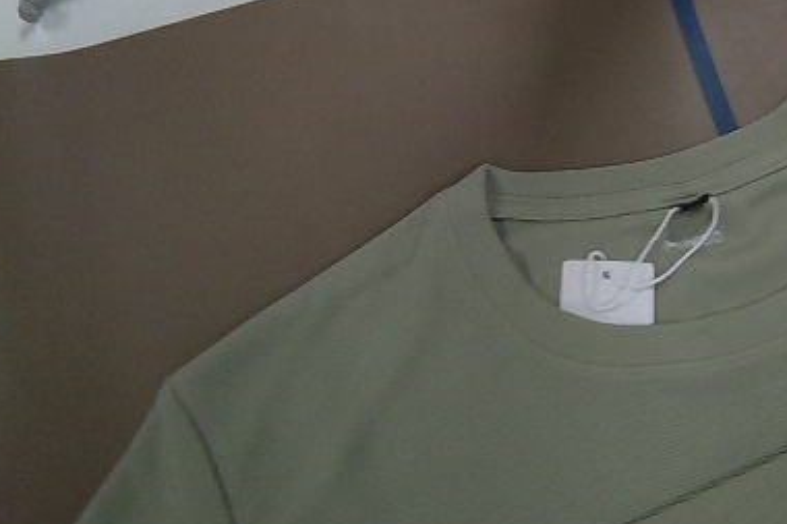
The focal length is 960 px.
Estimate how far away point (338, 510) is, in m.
0.399
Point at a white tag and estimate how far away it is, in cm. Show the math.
Pixel: (599, 290)
Endpoints: (560, 292), (653, 292)
Size in the image = 653 - 560 = 93 px
Physical size: about 4.1 cm
Depth = focal length * physical size / size in the image = 960 * 4.1 / 93 = 42.3 cm
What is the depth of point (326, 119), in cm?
46.8
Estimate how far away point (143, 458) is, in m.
0.417
